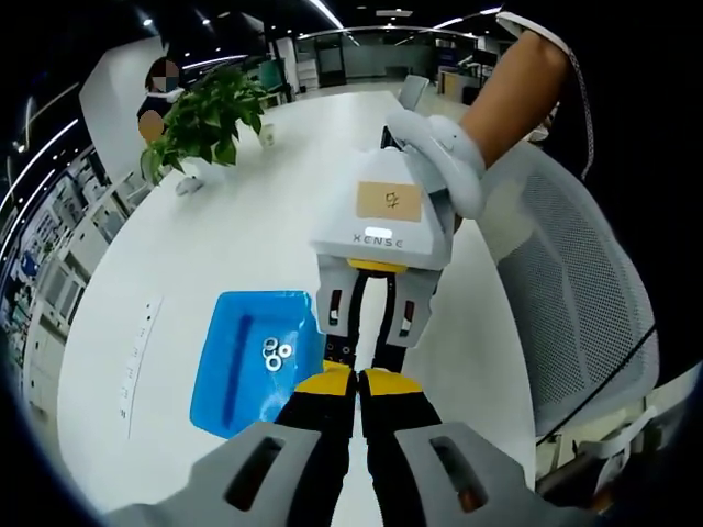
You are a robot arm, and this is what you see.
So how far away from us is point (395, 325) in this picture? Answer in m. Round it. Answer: In this image, the depth of point (395, 325) is roughly 0.15 m.
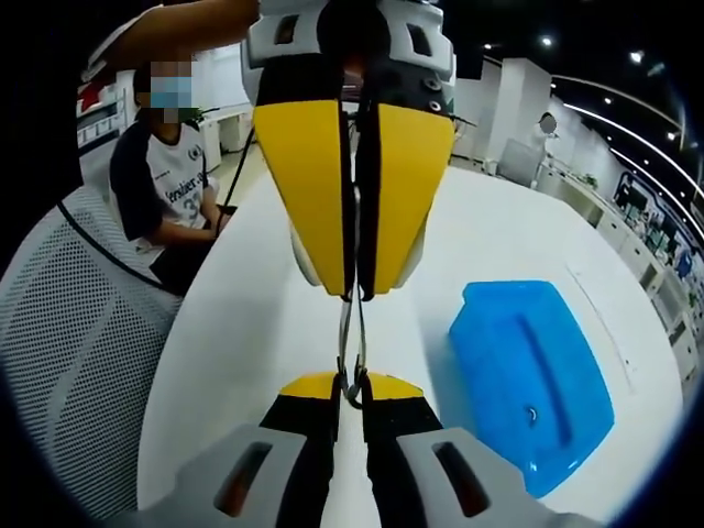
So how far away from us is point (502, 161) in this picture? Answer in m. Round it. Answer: In this image, the depth of point (502, 161) is roughly 1.96 m.
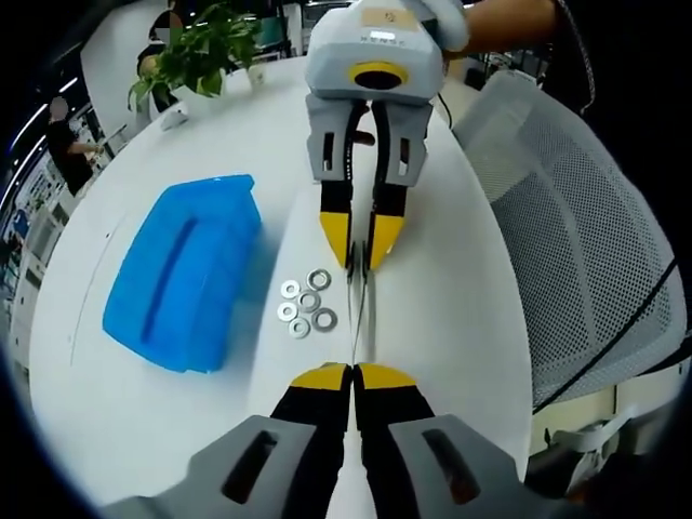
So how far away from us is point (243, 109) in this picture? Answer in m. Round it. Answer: In this image, the depth of point (243, 109) is roughly 0.43 m.
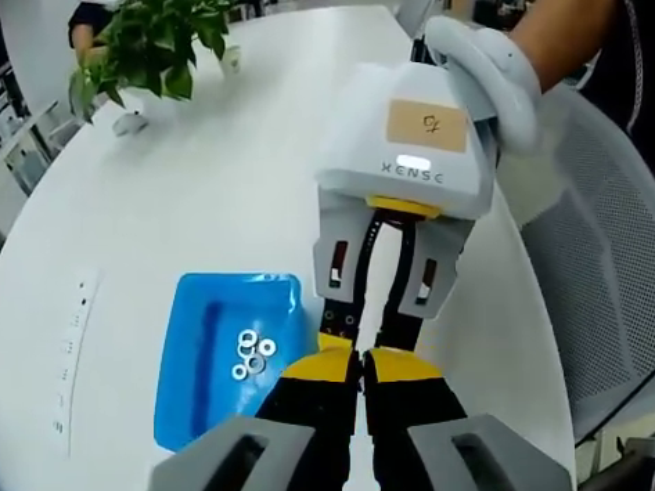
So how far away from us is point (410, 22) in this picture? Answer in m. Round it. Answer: In this image, the depth of point (410, 22) is roughly 0.82 m.
